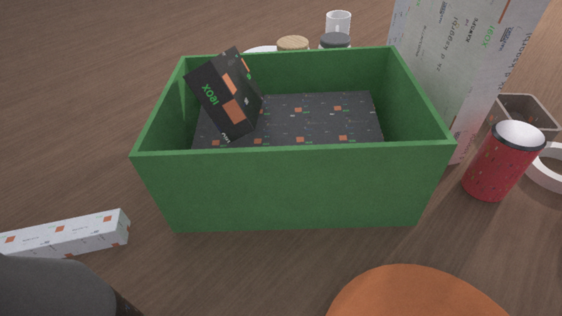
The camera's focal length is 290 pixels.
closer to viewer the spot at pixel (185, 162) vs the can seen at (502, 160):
spot at pixel (185, 162)
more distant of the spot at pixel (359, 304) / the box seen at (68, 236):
box seen at (68, 236)
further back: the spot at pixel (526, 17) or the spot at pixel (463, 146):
spot at pixel (463, 146)
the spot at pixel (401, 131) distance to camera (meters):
0.471
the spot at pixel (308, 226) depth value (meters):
0.446
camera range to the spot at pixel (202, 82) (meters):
0.332
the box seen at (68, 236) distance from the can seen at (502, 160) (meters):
0.630
